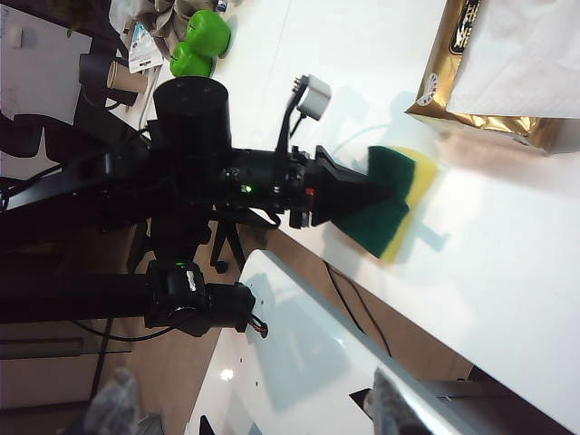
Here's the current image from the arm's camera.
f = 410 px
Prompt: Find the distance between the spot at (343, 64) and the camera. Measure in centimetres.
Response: Roughly 50.0cm from the viewpoint.

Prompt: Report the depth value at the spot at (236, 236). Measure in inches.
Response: About 84.9in.

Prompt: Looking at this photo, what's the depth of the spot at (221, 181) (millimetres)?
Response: It's 371mm away.

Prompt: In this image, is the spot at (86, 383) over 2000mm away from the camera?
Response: Yep.

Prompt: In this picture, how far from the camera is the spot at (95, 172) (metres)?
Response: About 0.344m from the camera.

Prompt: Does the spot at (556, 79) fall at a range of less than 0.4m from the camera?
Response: Yep.

